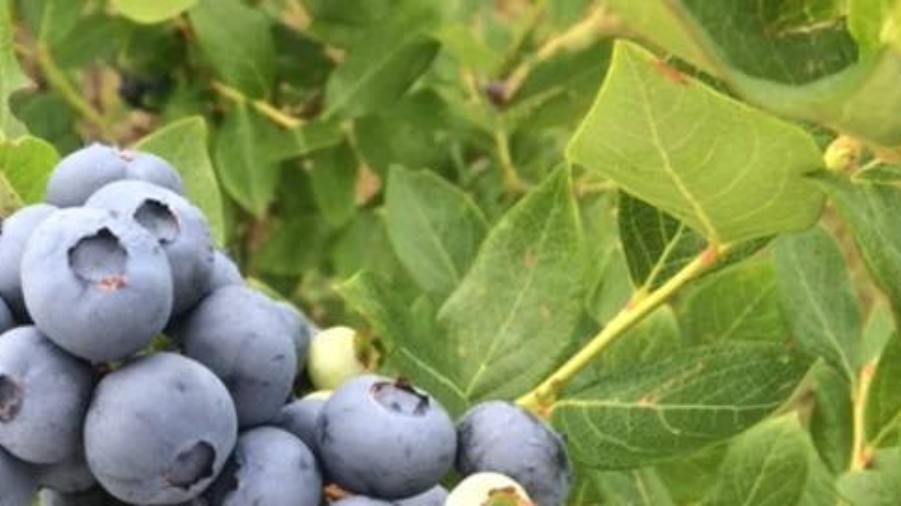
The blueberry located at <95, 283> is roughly 0.7 inches across.
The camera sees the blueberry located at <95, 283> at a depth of 7.7 inches.
